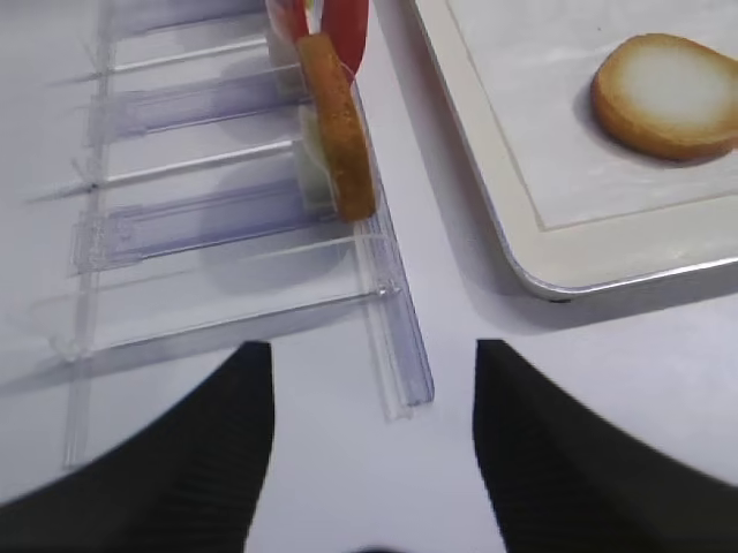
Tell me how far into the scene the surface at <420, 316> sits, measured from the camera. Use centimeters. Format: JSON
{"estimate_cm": 30.5}
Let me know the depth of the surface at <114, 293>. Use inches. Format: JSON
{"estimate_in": 12.8}
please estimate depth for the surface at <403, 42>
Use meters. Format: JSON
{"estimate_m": 0.420}
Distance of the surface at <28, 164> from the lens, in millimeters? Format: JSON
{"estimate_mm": 380}
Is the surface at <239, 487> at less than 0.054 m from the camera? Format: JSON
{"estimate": false}
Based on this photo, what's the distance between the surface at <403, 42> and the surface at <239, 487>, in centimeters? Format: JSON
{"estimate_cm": 38.1}
